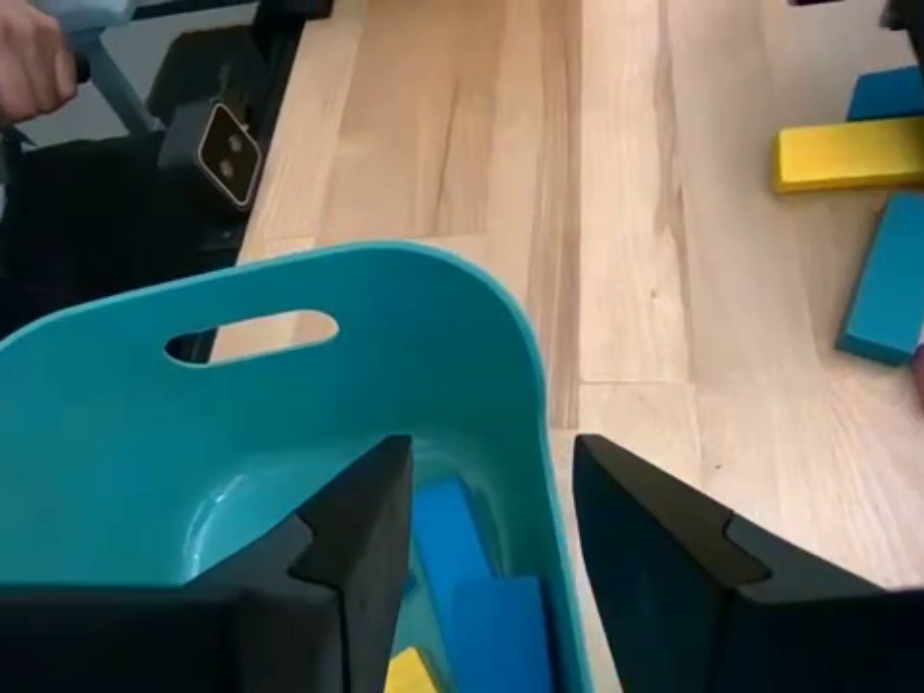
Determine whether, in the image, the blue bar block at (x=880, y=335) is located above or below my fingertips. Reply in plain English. In the image, the blue bar block at (x=880, y=335) is above the fingertips.
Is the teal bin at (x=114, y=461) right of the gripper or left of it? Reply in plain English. The teal bin at (x=114, y=461)? left.
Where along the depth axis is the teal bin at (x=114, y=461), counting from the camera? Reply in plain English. 232mm.
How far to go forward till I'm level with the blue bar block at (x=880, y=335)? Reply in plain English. It's 127mm.
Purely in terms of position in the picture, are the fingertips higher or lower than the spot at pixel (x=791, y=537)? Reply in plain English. The fingertips are higher in the picture.
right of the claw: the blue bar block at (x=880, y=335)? Yes.
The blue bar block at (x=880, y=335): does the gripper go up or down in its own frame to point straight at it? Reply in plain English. Go down.
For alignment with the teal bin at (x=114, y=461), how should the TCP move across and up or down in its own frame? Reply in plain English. Shift 130mm to the left and 65mm down.
